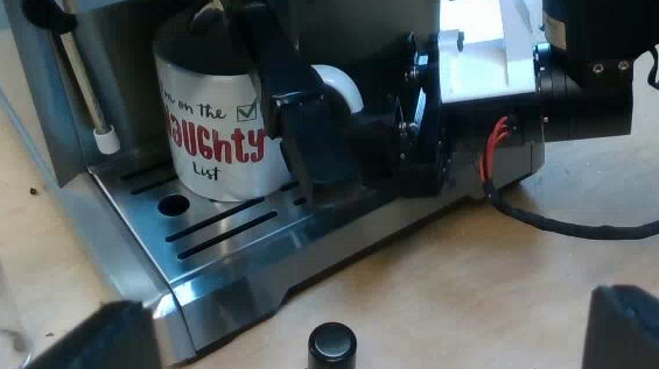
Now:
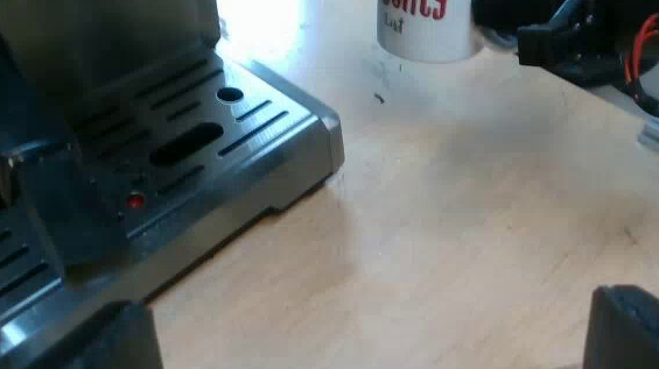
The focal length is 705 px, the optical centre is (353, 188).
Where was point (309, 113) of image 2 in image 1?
hidden
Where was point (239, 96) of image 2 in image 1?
hidden
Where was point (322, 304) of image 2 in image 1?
[508, 291]
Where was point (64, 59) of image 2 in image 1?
[308, 50]
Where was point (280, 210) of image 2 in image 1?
[476, 200]
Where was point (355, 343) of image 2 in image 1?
[536, 332]
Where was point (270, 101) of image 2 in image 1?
hidden
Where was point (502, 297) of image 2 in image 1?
out of view
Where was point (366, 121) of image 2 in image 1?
hidden
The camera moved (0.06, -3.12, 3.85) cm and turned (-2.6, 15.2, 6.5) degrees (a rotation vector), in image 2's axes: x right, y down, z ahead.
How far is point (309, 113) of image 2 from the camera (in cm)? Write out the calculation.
Same point in image 1: hidden, so can't triangulate
Depth ≈ 49.0 cm
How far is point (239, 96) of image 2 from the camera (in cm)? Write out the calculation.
Same point in image 1: hidden, so can't triangulate
Depth ≈ 49.9 cm
